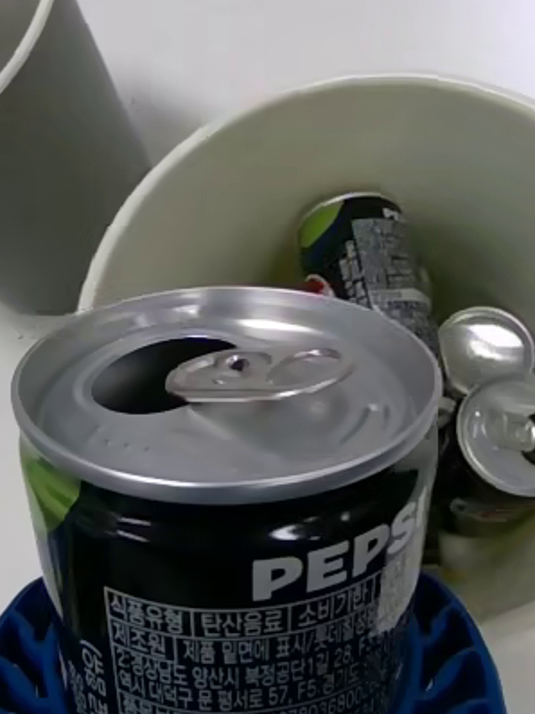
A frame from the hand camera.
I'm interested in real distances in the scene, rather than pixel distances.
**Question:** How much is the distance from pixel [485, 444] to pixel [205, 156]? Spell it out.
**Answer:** sixteen centimetres

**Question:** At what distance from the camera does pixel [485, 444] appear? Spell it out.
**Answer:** thirty centimetres

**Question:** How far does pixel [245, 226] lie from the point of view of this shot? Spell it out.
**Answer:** thirty-three centimetres

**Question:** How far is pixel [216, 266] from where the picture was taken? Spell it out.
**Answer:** thirty-three centimetres

